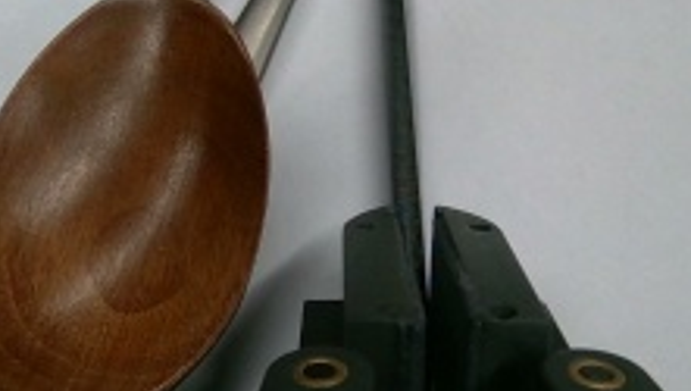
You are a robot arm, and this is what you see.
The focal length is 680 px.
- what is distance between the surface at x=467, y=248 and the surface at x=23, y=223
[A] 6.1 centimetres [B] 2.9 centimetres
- [A]
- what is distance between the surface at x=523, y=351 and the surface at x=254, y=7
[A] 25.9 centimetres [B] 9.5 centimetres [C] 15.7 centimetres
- [B]
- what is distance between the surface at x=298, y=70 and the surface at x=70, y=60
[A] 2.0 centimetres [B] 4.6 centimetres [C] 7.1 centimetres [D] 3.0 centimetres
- [B]
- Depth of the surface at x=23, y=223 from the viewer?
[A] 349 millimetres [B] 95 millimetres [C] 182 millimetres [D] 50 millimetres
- [B]
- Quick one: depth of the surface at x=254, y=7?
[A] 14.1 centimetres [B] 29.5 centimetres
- [A]
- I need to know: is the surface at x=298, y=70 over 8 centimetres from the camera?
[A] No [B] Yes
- [B]
